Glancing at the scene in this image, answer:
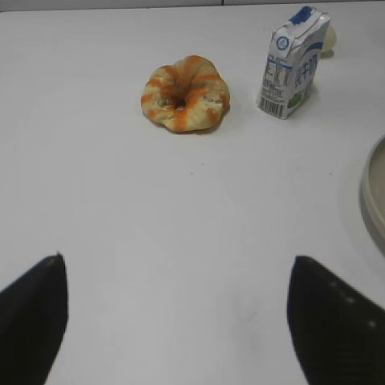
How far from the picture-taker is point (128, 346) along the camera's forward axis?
0.33 m

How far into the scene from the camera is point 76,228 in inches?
15.47

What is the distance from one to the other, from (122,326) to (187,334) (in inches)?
2.18

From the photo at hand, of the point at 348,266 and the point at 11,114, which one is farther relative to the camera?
the point at 11,114

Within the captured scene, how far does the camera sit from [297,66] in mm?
449

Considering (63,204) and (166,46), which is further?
(166,46)

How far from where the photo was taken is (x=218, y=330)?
1.111ft

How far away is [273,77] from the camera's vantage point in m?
0.47

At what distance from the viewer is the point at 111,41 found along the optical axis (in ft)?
1.94

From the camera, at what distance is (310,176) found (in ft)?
1.46

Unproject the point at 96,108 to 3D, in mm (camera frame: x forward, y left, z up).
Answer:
(501, 124, 109)

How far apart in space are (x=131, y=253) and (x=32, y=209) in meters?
0.12

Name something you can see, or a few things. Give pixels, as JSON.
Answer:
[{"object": "glazed bread ring", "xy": [185, 94]}]

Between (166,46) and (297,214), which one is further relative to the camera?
(166,46)

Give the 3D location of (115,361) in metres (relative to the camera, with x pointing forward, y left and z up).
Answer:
(0.321, 0.062, -0.135)

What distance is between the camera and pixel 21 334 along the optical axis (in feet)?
0.29

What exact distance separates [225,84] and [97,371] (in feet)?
1.13

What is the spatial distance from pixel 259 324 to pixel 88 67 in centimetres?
41.2
